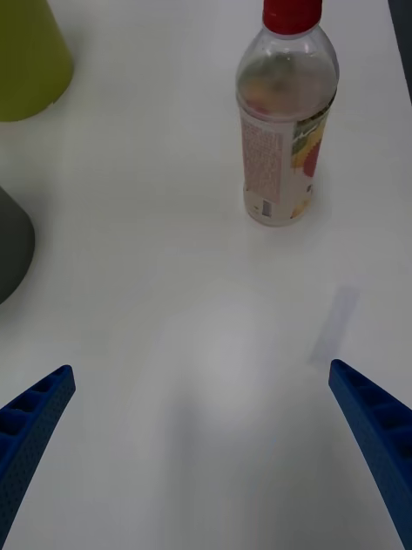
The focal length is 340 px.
farther from viewpoint point (169, 56) vs point (279, 254): point (169, 56)
point (346, 423) depth value: 28.1 centimeters
depth offset point (84, 27) relative to point (343, 149): 14.1 centimeters
